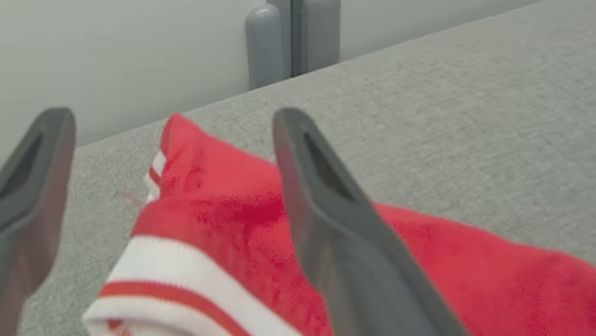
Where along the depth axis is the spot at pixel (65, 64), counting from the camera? I'd estimate 0.505 m.
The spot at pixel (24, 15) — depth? Estimated at 0.451 m.
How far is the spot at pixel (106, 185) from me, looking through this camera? The depth is 0.246 m.
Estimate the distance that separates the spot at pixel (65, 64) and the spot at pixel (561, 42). ~0.413 m
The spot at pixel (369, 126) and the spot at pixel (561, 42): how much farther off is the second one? The spot at pixel (561, 42) is farther by 0.044 m.
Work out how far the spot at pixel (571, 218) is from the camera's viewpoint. The camera is 0.225 m from the spot at pixel (571, 218).
